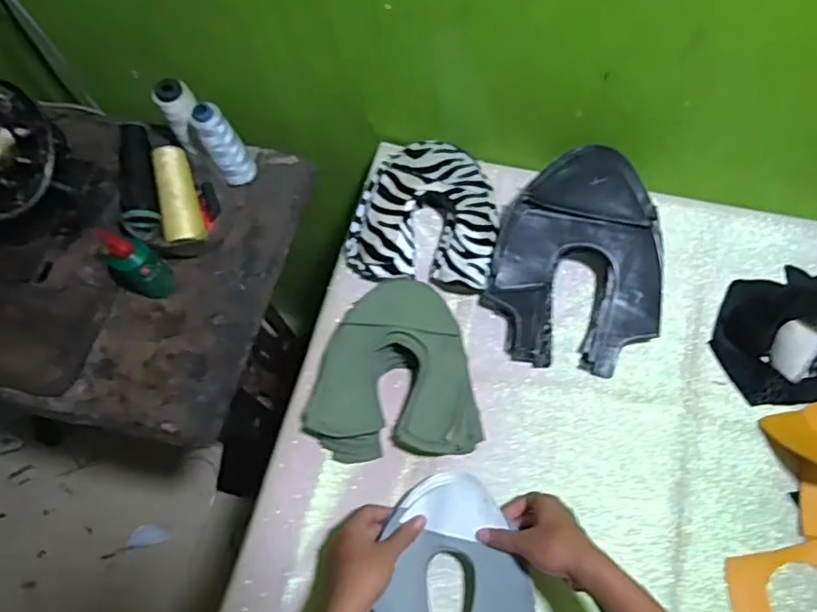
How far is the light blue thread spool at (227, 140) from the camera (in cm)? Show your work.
Opposite edges: (193, 106), (249, 184)
Real size ≈ 11.5 cm
Size in the image = √((249 − 193)² + (184 − 106)²) = 96 px
Focal length ≈ 620 px
Depth = focal length × real size / size in the image = 620 × 11.5 / 96 = 74.3 cm
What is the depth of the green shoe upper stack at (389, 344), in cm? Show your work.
Opposite edges: (411, 278), (411, 455)
Real size ≈ 18.8 cm
Size in the image = 455 − 278 = 177 px
Depth = focal length × real size / size in the image = 620 × 18.8 / 177 = 65.9 cm
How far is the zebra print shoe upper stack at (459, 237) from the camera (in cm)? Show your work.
Opposite edges: (348, 225), (499, 225)
Real size ≈ 17.5 cm
Size in the image = 499 − 348 = 151 px
Depth = focal length × real size / size in the image = 620 × 17.5 / 151 = 71.9 cm
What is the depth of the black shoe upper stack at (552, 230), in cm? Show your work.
Opposite edges: (593, 145), (595, 377)
Real size ≈ 25.8 cm
Size in the image = √((595 − 593)² + (377 − 145)²) = 232 px
Depth = focal length × real size / size in the image = 620 × 25.8 / 232 = 68.9 cm
